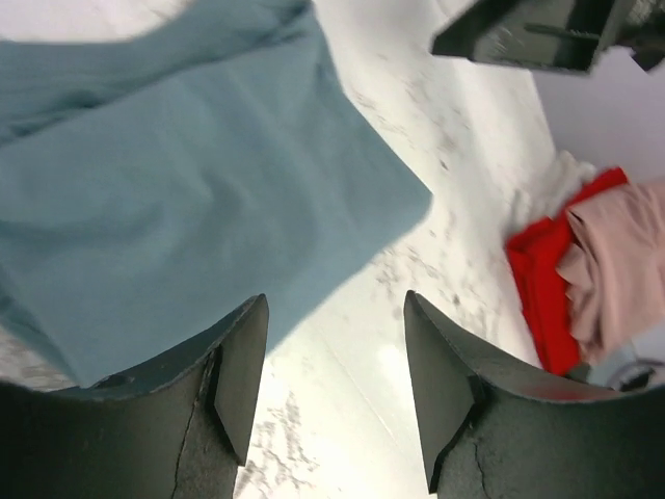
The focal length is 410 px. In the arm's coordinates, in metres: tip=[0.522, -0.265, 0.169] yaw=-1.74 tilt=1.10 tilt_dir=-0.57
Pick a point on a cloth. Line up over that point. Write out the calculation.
Cloth: pixel (534, 250)
Where the gripper would land: (227, 297)
Offset right in the picture ≈ 0.398 m
Offset up in the picture ≈ 0.046 m
Picture right, in the arm's axes = (cos(yaw), sin(yaw)) = (cos(-1.74), sin(-1.74)) = (-0.168, -0.986)
Picture up, in the arm's axes = (-sin(yaw), cos(yaw)) = (0.986, -0.168)
Move = offset right × picture right + offset up × picture up = 0.398 × (-0.168, -0.986) + 0.046 × (0.986, -0.168) = (-0.022, -0.400) m
Target = tip + move = (0.522, -0.265) + (-0.022, -0.400) = (0.500, -0.665) m
Distance to move = √((-0.022)² + (-0.400)²) = 0.401 m
Lined up before the move (within 0.02 m)? 0.401 ≥ 0.02, so no
